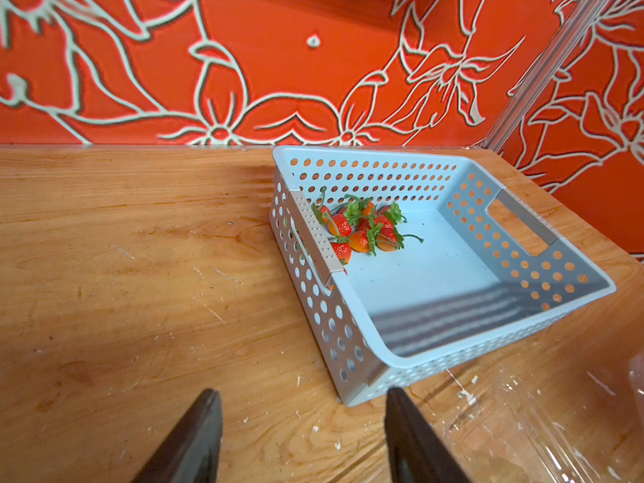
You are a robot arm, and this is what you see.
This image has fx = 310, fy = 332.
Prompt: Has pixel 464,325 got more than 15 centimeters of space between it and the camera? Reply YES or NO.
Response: YES

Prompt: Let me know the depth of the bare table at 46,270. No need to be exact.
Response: Its depth is about 22 centimeters.

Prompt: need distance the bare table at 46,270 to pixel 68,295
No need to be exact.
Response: Estimated: 3 centimeters.

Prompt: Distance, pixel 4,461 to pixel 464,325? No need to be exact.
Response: It's about 36 centimeters.

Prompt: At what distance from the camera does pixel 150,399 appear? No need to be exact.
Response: The depth is 19 centimeters.

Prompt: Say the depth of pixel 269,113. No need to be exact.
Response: Depth: 44 centimeters.

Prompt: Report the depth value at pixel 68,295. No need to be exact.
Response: 22 centimeters or so.

